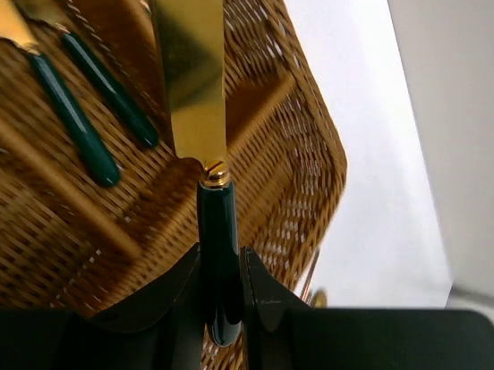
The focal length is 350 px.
> narrower than 2.4 cm, the teal handle seen at (96, 156)? (yes/no)
Yes.
> Distance of the brown wicker tray from the lens in centimeters? No need to be exact. Number only.
20
